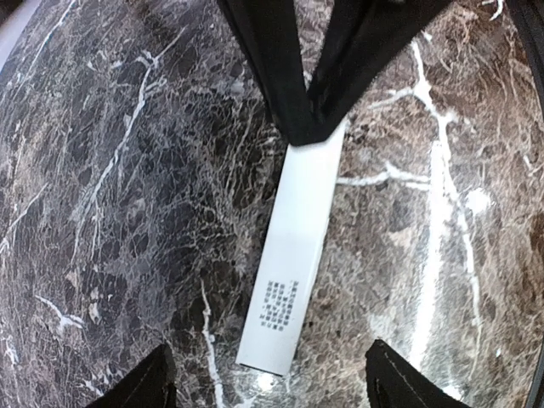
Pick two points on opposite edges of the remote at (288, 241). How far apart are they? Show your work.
Real size ~ 2.9 cm
Edge pixels: (266, 236), (321, 250)
Size in the image = sqrt((321 - 266)**2 + (250 - 236)**2) = 57 px
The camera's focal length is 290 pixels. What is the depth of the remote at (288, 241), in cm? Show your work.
Distance from the camera = focal length * real size / size in the image = 290 * 2.9 / 57 = 14.8 cm
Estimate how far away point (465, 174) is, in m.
0.156
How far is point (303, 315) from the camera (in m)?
0.138
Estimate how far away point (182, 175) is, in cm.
19.4
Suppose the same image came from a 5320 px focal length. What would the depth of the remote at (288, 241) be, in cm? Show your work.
Distance from the camera = focal length * real size / size in the image = 5320 * 2.9 / 57 = 270.7 cm
